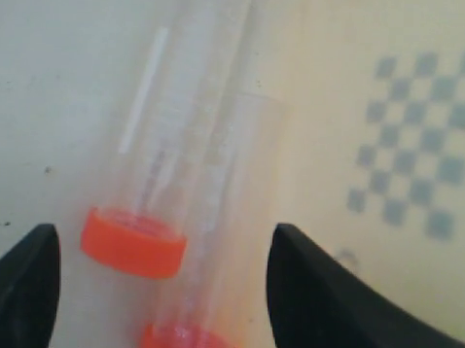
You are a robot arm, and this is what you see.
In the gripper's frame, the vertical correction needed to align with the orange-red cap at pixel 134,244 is 2.2 cm down.
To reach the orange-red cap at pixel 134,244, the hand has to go left.
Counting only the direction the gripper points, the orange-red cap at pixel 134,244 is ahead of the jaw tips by 3.9 cm.
